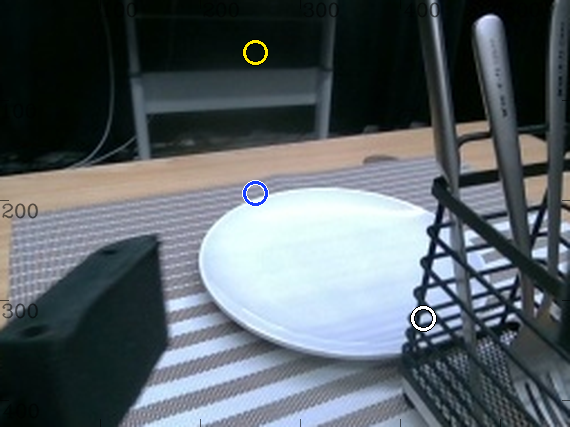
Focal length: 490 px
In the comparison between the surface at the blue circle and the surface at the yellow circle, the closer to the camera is the surface at the blue circle.
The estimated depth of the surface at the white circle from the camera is 0.308 metres.
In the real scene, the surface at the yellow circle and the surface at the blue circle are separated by 1.659 metres, point to point.
